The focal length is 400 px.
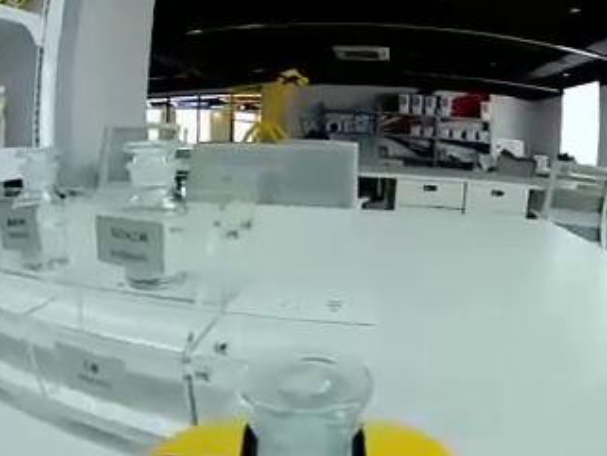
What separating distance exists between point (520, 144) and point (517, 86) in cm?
89.6

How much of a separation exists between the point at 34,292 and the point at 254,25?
201.96 inches

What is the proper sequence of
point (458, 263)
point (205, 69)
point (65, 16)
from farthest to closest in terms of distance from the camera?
point (205, 69) > point (65, 16) > point (458, 263)

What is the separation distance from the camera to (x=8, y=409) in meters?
0.18

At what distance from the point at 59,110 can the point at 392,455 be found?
3.14m

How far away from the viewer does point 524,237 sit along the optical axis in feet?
2.32

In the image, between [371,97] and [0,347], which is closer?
[0,347]

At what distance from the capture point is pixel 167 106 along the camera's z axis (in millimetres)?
5554

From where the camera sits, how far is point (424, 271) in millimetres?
500

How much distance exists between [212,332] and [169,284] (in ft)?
0.13

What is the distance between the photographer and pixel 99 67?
2665 mm

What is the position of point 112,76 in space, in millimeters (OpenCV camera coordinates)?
(-1568, -1241, 2842)

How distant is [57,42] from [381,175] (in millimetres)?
1837

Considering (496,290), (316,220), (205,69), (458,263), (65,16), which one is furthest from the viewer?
(205,69)

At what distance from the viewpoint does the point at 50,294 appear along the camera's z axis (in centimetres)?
22.6

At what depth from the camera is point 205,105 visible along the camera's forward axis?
546.4cm

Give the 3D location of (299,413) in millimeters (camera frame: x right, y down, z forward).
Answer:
(-1, 47, 94)

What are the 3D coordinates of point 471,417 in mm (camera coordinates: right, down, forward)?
(103, 117, 211)

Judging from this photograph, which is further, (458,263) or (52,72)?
(52,72)

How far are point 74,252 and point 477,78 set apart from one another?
6.31m

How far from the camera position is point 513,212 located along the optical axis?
2.12m

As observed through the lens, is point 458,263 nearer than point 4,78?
Yes

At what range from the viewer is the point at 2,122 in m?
0.84
